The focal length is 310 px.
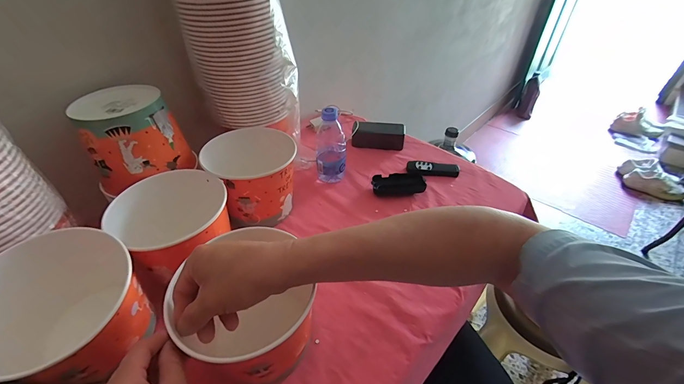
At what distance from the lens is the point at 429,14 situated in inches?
46.10

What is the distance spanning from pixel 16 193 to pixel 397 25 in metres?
1.22

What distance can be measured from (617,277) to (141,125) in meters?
0.58

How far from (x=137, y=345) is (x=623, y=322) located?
15.72 inches

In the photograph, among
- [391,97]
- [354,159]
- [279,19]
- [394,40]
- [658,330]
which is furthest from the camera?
[391,97]

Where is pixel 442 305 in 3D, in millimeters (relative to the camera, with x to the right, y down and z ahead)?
(152, 172, 468)

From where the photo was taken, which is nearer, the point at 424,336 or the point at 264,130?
the point at 424,336

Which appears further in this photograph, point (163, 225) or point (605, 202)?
point (605, 202)

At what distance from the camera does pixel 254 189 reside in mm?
506

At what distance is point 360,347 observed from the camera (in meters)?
0.42

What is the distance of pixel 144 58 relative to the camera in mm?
544

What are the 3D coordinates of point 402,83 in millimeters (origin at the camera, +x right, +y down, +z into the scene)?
(289, -525, 1497)

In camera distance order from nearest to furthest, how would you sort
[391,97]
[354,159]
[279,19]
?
[279,19] < [354,159] < [391,97]

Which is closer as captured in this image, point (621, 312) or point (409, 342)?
point (621, 312)

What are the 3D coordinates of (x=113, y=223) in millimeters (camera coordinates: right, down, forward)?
(-306, 43, 408)

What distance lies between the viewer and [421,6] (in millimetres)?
1123

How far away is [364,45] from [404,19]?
18.3 centimetres

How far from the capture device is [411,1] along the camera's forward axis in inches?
42.90

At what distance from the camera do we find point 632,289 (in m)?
0.24

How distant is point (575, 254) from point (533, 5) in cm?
205.3

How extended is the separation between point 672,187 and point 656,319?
205.3cm

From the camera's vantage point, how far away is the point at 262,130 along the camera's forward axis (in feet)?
1.88

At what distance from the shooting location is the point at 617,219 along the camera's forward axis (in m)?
1.53
